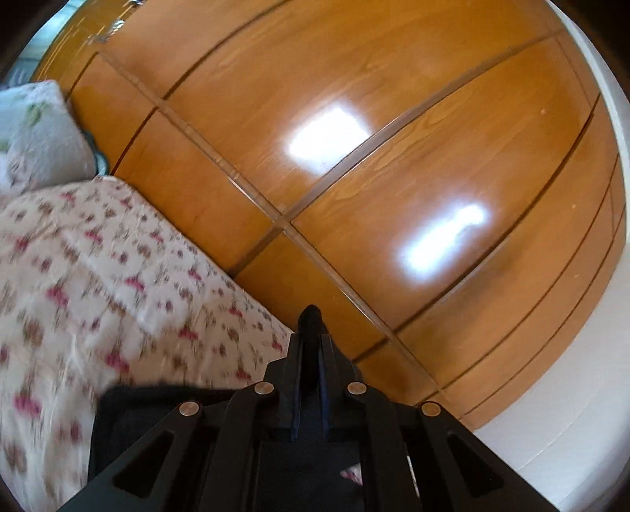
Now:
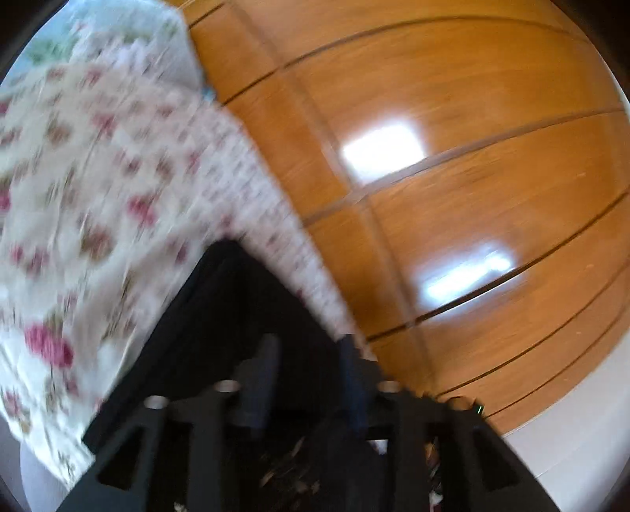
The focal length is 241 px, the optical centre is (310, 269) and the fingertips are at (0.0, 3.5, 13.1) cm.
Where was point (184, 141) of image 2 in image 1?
[47, 270]
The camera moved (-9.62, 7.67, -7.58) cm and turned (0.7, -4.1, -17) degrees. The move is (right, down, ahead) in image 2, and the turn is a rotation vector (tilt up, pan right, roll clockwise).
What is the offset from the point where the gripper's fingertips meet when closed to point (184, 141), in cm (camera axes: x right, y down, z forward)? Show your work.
Same point in image 1: (47, 270)
Lens distortion: too large to triangulate
Depth ≈ 23.0 cm
Right of the camera ≈ -15.1 cm
Down from the camera ≈ -15.2 cm
From the fingertips = (right, down, depth) - fingertips = (-15.1, -15.2, 23.0) - (0.0, 3.5, 13.1) = (-15.1, -18.7, 9.9) cm
Is that point where the fingertips would close? no
